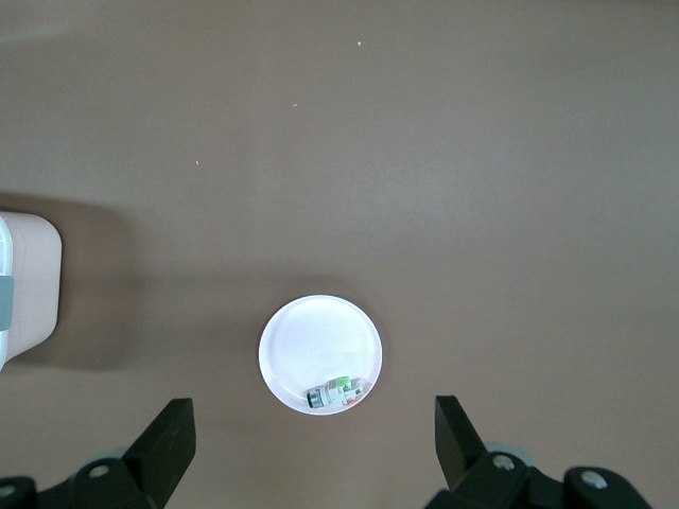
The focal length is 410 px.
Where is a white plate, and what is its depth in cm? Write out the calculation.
Position in the image: (319, 339)
Edges: (259, 354), (381, 354)
Size in the image = 381 - 259 = 122 px
Physical size ≈ 18.4 cm
Distance = focal length · physical size / size in the image = 410 · 18.4 / 122 = 61.8 cm
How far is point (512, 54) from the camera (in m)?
0.597
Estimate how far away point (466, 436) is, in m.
0.118
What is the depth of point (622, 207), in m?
0.615
